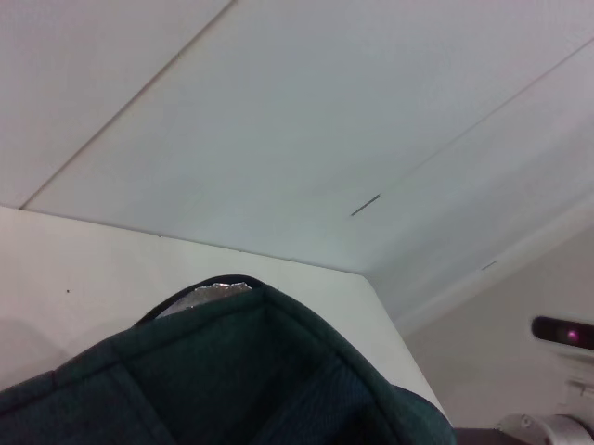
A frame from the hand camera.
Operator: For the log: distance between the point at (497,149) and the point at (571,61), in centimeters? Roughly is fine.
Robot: About 15 centimeters.
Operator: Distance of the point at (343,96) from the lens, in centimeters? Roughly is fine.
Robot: About 46 centimeters.
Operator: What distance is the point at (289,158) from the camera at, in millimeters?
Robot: About 503 millimeters.
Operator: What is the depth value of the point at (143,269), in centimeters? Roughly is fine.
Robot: About 48 centimeters.
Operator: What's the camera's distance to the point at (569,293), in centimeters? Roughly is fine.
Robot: About 137 centimeters.
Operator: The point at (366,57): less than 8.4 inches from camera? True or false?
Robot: False.
